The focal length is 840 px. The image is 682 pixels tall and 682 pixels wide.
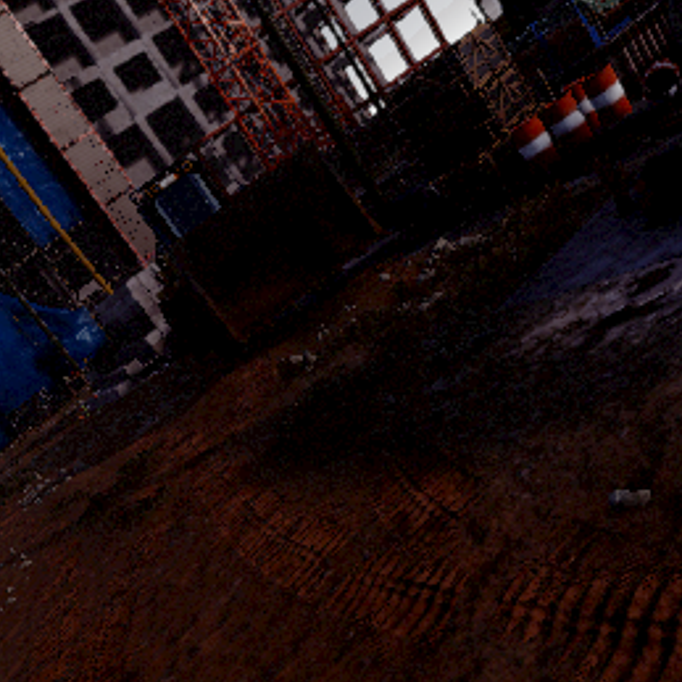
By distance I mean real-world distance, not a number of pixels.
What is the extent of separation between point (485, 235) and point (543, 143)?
10.7ft

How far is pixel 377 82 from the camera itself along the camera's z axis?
2629 inches

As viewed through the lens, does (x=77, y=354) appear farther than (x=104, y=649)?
Yes

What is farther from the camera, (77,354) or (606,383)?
(77,354)

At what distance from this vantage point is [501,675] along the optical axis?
389cm

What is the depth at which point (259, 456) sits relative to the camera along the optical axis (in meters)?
10.6

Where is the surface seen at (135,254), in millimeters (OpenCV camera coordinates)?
(-13255, -5099, 55148)

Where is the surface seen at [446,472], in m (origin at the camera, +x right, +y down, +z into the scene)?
(0.81, 1.07, 6.57)

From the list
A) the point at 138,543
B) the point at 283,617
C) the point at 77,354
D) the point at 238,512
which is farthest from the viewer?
the point at 77,354

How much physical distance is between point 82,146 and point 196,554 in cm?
5029

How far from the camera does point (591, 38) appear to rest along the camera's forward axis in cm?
3175

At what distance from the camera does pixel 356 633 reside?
5275 millimetres

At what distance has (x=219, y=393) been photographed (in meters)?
15.9

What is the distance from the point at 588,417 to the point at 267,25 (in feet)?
57.7

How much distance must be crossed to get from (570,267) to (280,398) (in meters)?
4.86

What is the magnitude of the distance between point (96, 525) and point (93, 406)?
68.1 feet

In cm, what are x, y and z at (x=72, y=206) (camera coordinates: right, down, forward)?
(-1705, -797, 5471)

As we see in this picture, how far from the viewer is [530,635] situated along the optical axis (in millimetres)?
4072

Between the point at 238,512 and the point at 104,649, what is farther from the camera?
the point at 238,512

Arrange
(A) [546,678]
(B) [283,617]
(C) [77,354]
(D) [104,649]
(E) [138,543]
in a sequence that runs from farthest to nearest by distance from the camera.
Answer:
(C) [77,354], (E) [138,543], (D) [104,649], (B) [283,617], (A) [546,678]

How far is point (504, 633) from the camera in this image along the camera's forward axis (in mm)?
4200

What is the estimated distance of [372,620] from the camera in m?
5.15

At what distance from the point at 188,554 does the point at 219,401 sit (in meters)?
6.88
